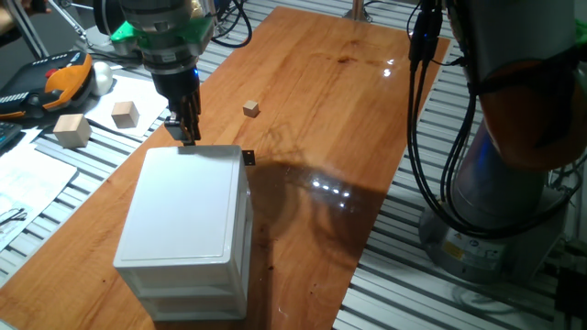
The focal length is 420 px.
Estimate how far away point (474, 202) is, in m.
0.674
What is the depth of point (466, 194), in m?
0.685
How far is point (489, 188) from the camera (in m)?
0.662
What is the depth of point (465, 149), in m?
0.703
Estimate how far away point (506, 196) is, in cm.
65.2
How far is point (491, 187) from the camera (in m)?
0.661
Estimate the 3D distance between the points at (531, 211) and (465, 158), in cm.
12.6
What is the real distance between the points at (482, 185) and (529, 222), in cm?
9.1
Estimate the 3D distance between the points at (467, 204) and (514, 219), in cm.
7.0
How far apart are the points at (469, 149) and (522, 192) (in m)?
0.103
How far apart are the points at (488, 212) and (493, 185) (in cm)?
4.3
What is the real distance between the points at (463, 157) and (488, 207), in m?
0.092
